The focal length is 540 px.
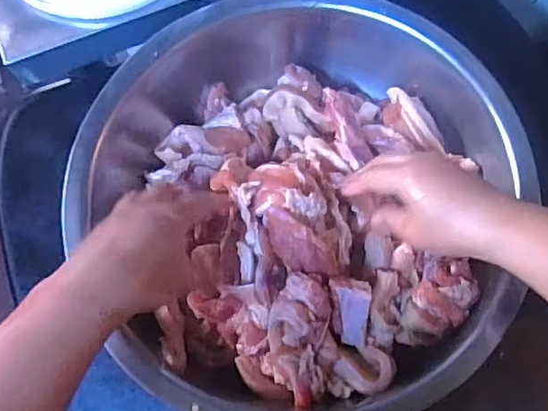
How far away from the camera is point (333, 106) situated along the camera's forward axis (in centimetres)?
52.2

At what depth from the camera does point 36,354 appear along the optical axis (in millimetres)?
307

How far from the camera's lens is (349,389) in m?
0.437

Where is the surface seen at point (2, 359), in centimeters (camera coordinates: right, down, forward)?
(-13.9, 7.9, 29.9)

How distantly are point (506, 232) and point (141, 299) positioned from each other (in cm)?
24.4

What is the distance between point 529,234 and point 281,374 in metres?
0.218

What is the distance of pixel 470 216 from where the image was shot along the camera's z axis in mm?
355

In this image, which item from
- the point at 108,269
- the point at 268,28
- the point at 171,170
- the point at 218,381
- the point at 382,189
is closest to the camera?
the point at 108,269

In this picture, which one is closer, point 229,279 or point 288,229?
point 288,229

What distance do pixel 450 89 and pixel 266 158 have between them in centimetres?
20.2

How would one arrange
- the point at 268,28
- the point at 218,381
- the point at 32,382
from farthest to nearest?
the point at 268,28 → the point at 218,381 → the point at 32,382

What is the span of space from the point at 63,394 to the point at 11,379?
2.9 centimetres

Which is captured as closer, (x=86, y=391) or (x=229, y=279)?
(x=229, y=279)

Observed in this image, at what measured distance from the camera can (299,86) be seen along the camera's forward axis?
0.548 m

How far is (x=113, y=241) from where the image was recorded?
37.2 centimetres

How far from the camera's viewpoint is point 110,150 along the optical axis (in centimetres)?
55.9

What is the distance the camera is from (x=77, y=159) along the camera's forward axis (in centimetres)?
47.8

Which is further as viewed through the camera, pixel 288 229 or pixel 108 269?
pixel 288 229

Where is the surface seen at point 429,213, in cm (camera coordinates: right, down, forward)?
(11.1, 0.5, 37.4)

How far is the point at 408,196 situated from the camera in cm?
38.9

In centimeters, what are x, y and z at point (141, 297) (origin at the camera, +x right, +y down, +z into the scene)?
(-8.5, 6.0, 36.4)

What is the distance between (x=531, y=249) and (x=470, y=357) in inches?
4.83

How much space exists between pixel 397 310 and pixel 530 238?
0.477 ft
